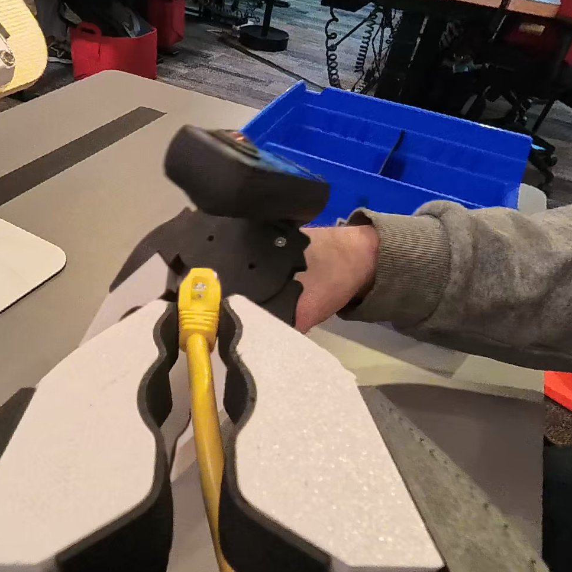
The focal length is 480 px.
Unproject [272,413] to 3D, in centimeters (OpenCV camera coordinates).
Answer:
(-0.4, 2.4, 8.6)

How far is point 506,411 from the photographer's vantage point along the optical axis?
424 mm

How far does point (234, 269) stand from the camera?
270 millimetres

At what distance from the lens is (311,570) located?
61mm

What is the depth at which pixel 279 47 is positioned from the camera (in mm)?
3831

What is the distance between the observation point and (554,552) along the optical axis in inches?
14.19

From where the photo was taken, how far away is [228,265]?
0.271 meters

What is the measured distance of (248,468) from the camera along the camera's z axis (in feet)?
0.240

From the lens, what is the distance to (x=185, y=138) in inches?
7.81

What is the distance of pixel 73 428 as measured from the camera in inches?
2.96
